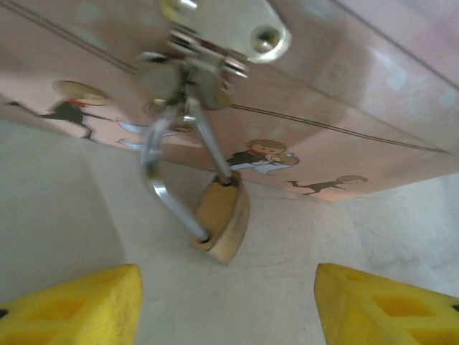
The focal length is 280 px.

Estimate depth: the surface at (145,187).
Estimated at 109 mm.
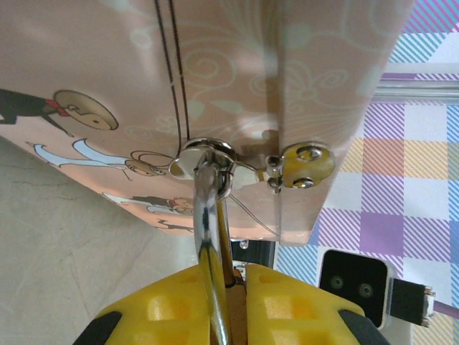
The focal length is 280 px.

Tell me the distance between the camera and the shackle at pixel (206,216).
It's 62 mm away.
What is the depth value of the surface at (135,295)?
It's roughly 70 mm from the lens.
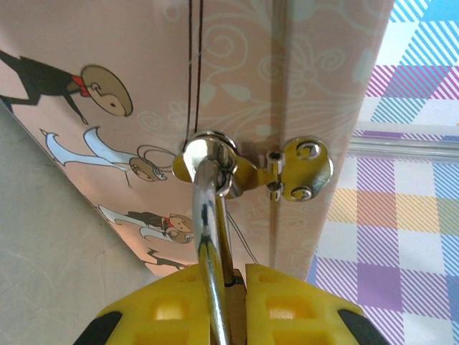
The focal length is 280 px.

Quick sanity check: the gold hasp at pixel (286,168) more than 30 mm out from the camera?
yes
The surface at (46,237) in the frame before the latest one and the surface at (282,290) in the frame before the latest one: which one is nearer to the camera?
The surface at (282,290) in the frame before the latest one, it seems.
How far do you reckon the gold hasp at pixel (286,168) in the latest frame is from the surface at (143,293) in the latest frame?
I get 49 mm.
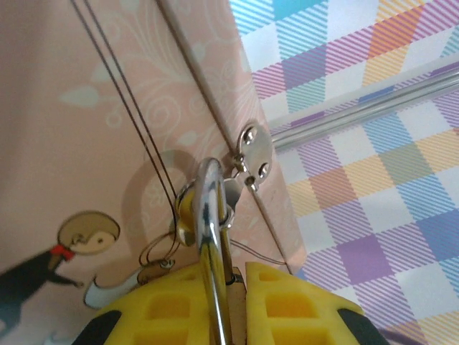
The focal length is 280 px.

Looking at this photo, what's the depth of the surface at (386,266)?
Somewhere near 593 mm.
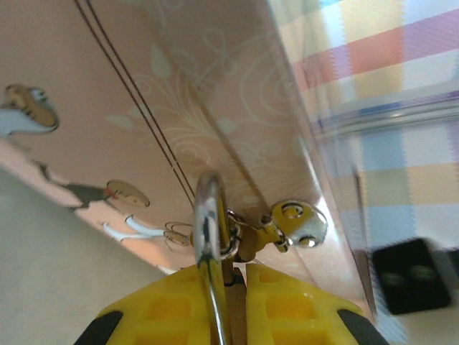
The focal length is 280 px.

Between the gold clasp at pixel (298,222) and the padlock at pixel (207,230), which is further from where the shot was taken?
My answer is the gold clasp.
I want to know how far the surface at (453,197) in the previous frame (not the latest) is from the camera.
Close to 606 mm.
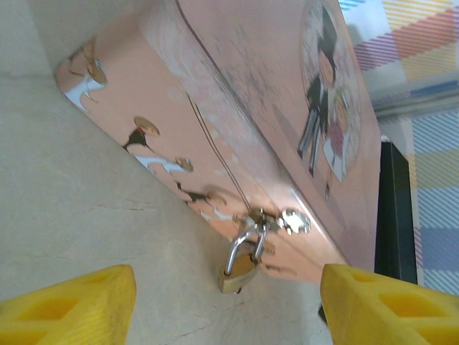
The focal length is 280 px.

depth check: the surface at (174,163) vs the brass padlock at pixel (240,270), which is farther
The brass padlock at pixel (240,270) is further away.
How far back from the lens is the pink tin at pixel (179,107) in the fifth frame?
It's roughly 63 mm from the lens.
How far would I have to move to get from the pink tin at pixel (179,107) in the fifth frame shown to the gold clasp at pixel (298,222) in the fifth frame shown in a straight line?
That's roughly 47 mm.
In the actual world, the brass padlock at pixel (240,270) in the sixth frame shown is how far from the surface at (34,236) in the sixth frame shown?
About 125 mm.
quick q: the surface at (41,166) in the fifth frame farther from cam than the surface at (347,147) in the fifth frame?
no
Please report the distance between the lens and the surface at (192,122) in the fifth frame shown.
It's about 65 mm away.
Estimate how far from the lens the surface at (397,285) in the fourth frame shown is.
575 mm.
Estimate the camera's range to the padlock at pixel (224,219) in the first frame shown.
The padlock at pixel (224,219) in the first frame shown sits about 93 mm away.
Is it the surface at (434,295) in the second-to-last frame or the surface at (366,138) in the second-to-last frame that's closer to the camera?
The surface at (434,295) in the second-to-last frame is nearer the lens.
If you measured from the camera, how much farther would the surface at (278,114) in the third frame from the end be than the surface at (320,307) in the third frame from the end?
Just about 617 mm.
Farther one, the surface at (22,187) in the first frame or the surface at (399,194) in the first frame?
The surface at (399,194) in the first frame is the more distant one.
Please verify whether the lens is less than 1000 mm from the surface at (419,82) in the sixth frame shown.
yes
